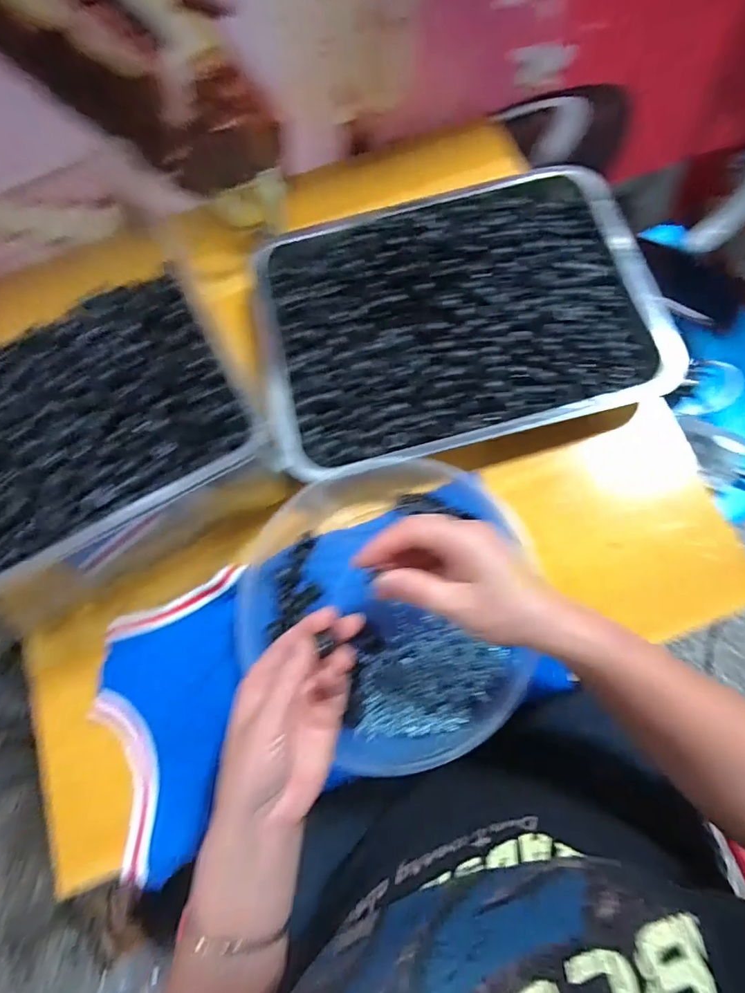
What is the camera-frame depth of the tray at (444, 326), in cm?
42.7
